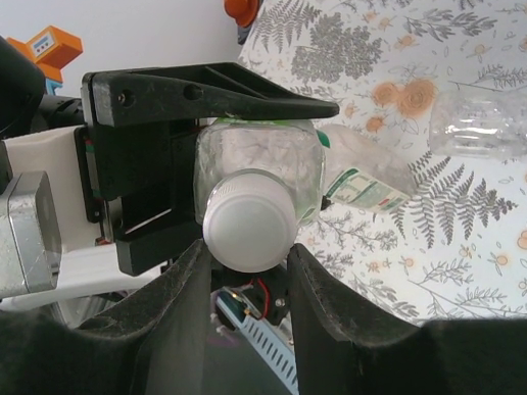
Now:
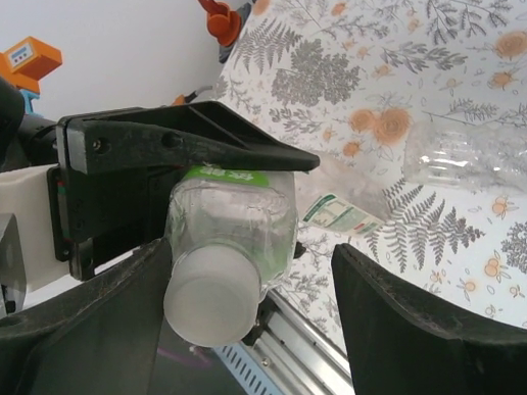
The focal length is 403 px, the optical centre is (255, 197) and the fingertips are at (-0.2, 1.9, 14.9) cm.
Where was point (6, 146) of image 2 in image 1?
[30, 119]
